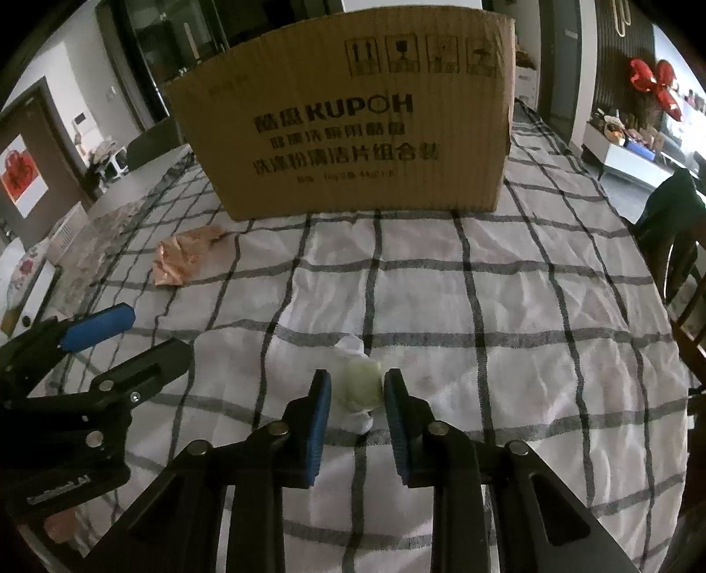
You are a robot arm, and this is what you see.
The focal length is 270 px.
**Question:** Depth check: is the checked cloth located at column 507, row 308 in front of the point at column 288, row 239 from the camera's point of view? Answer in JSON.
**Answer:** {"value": true}

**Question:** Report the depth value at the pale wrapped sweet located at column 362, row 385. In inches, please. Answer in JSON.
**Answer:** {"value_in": 4.8}

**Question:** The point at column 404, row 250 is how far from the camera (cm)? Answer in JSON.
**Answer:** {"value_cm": 17.6}

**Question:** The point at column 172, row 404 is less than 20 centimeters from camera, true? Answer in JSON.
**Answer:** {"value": true}

